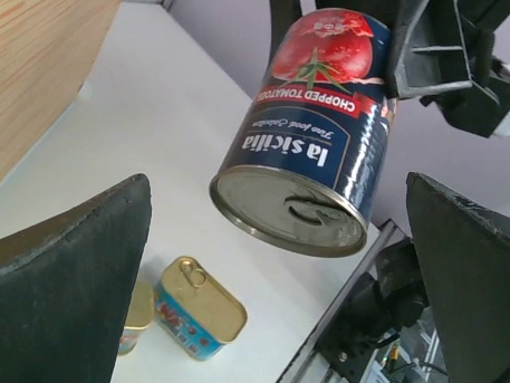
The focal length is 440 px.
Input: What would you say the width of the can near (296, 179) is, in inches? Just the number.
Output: 2.6
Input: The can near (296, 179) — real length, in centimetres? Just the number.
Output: 12.4
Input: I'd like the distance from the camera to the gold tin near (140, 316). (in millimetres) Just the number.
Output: 395
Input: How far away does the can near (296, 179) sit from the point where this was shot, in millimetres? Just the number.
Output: 173
